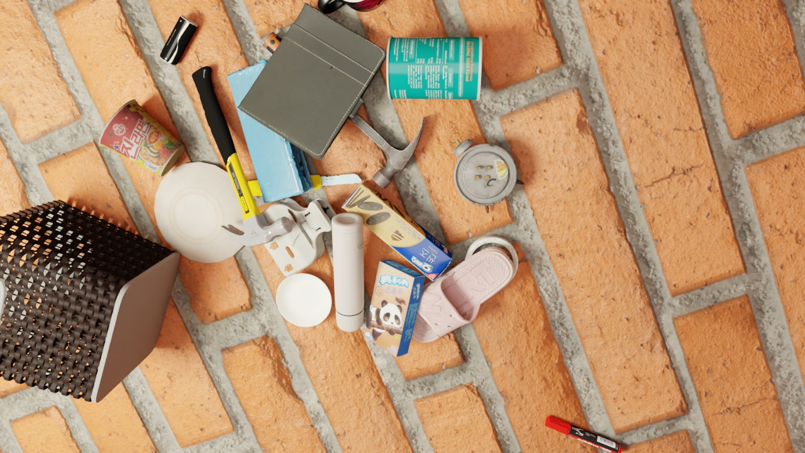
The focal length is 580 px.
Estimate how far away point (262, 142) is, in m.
0.97
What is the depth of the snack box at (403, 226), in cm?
100.6
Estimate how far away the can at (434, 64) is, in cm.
92.1
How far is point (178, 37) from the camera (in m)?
0.97
